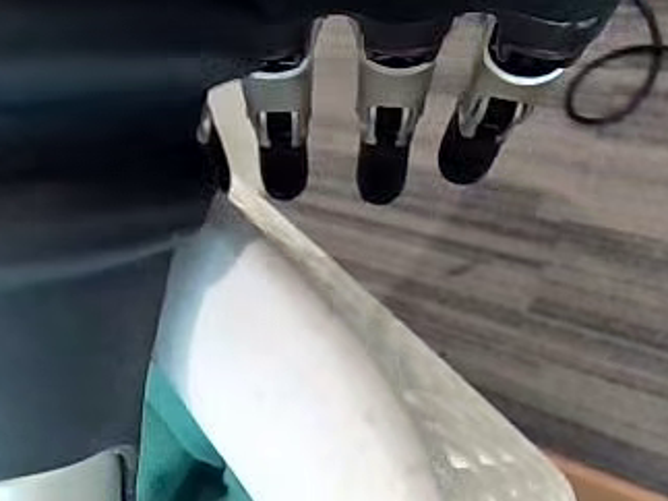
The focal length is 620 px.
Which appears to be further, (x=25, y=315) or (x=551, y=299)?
(x=551, y=299)

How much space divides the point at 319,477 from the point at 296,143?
0.124 metres

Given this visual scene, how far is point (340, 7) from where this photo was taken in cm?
7.9

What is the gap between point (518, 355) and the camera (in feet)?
1.959

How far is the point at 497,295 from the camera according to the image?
0.622 m

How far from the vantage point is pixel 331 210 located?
74.7 cm

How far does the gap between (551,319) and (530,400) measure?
0.252 ft

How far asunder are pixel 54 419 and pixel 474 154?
167 millimetres

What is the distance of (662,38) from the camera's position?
60.6 centimetres

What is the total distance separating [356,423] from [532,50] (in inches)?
3.40

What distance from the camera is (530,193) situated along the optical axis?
631mm

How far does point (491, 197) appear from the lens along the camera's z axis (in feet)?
2.133

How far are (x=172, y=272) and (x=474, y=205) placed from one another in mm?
618

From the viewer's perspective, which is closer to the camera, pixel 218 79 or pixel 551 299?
pixel 218 79

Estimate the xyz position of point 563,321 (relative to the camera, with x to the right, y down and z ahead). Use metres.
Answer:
(0.209, 0.066, 0.586)

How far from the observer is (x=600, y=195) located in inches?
23.57

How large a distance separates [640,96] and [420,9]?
585mm

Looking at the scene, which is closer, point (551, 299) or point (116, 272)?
point (116, 272)

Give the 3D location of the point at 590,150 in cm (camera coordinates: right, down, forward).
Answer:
(23.3, -8.8, 61.3)

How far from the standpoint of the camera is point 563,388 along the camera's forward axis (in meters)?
0.570

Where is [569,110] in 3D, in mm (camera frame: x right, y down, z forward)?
(218, -127, 631)
